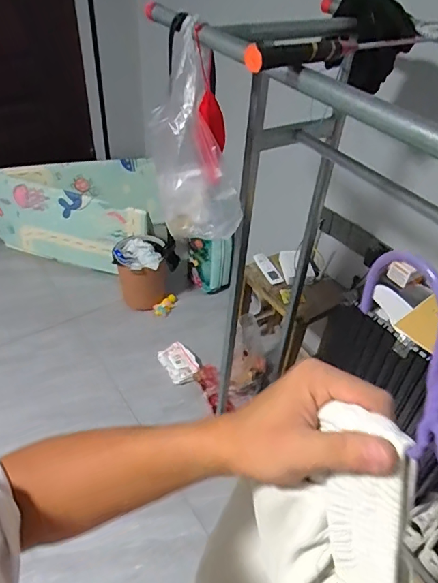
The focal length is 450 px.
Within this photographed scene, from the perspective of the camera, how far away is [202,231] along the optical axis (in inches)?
37.28

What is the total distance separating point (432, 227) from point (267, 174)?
1.900 ft

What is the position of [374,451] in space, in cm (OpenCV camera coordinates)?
(8.0, 8.2, 23.3)

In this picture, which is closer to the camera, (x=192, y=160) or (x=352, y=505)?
(x=352, y=505)

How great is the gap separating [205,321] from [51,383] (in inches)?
28.74

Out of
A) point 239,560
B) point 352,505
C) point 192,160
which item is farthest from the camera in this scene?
point 192,160

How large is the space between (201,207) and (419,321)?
2.237 ft

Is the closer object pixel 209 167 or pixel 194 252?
pixel 209 167

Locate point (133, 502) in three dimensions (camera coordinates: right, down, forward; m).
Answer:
(-0.067, 0.165, 0.353)

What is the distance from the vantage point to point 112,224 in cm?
223.3

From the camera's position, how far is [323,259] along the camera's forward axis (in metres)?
1.735

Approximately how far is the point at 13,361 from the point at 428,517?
171.3 centimetres

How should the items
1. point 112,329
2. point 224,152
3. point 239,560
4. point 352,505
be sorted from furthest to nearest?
point 112,329 → point 224,152 → point 239,560 → point 352,505

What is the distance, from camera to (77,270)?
95.42 inches

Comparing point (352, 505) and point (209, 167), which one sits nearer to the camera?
point (352, 505)

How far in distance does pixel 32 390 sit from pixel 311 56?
1.698 m

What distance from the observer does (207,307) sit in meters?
2.242

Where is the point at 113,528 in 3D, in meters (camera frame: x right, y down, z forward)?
(-0.349, 0.784, 1.495)

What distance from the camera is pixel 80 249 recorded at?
2.376 m

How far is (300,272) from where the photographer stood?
1.452m

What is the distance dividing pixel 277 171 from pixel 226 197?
2.489ft

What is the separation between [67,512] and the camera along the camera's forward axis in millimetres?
356

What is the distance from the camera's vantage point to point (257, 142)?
3.294 ft
